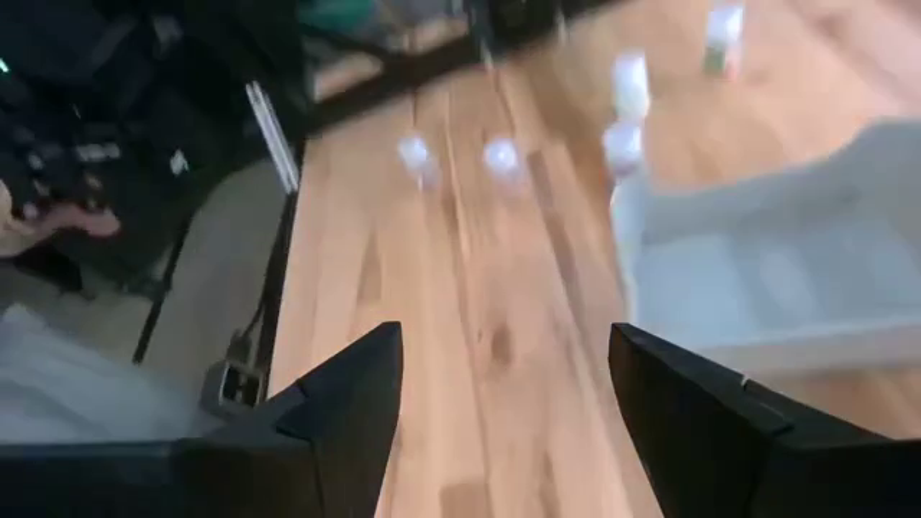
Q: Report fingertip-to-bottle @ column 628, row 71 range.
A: roughly 439 mm
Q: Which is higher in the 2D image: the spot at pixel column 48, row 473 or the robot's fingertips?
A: the robot's fingertips
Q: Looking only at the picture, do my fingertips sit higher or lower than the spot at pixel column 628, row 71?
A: lower
